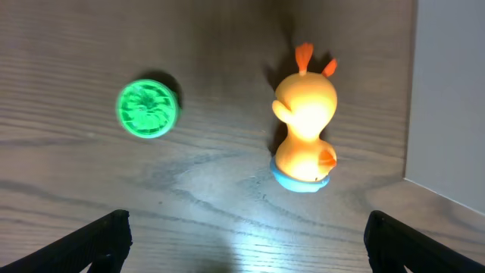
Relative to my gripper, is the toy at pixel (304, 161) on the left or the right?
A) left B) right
B
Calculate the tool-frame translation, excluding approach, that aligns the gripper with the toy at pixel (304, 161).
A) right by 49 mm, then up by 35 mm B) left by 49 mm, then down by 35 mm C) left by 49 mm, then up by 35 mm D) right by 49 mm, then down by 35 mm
D
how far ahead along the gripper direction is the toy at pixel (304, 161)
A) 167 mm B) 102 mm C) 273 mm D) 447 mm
B
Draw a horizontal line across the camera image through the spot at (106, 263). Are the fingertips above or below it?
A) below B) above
B
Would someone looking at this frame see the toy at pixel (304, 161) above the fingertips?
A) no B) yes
B
